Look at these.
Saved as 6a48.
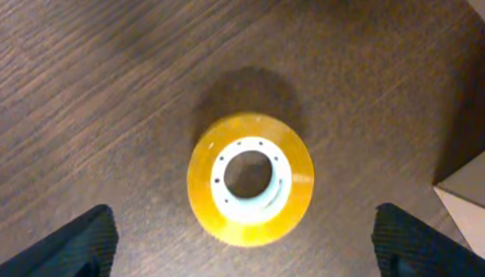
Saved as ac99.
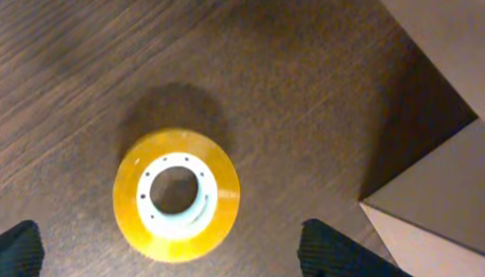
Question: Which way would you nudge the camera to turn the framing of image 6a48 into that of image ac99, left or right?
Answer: Right.

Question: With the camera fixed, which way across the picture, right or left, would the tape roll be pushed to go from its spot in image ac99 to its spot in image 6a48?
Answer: Right.

